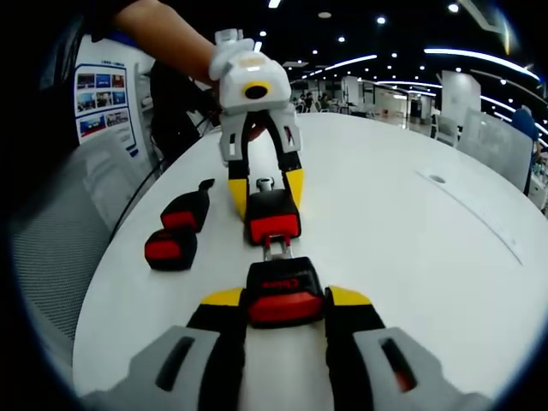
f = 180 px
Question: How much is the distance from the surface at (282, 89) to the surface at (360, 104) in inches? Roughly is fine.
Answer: 248 inches

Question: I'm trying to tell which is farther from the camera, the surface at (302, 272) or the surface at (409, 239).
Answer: the surface at (409, 239)

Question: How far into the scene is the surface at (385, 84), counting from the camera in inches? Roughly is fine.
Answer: 166 inches

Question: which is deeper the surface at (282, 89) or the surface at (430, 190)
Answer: the surface at (430, 190)

